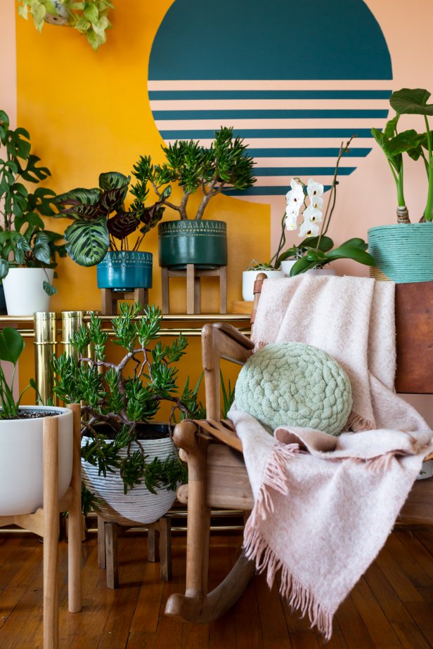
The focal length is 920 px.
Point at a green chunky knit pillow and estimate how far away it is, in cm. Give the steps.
Location: (294, 388)
Edges: (239, 375), (351, 400)
Size in pixels = √((351 - 239)² + (400 - 375)²) = 115 px
Physical size ≈ 33.9 cm
Depth = focal length · physical size / size in pixels = 920 · 33.9 / 115 = 271.2 cm
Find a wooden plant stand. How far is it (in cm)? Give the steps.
Location: (153, 547)
Edges: (98, 551), (171, 543)
Size in pixels = √((171 - 98)² + (551 - 543)²) = 73 px
Physical size ≈ 24.2 cm
Depth = focal length · physical size / size in pixels = 920 · 24.2 / 73 = 305.0 cm
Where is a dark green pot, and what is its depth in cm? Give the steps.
Location: (192, 244)
Edges: (159, 243), (226, 244)
Size in pixels = √((226 - 159)² + (244 - 243)²) = 67 px
Physical size ≈ 25.5 cm
Depth = focal length · physical size / size in pixels = 920 · 25.5 / 67 = 350.1 cm
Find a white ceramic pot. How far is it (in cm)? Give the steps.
Location: (134, 496)
Edges: (98, 503), (175, 451)
Size in pixels = √((175 - 98)² + (503 - 451)²) = 93 px
Physical size ≈ 29.9 cm
Depth = focal length · physical size / size in pixels = 920 · 29.9 / 93 = 295.8 cm
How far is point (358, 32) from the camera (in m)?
3.668
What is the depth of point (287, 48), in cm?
367.3
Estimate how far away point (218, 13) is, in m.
3.663
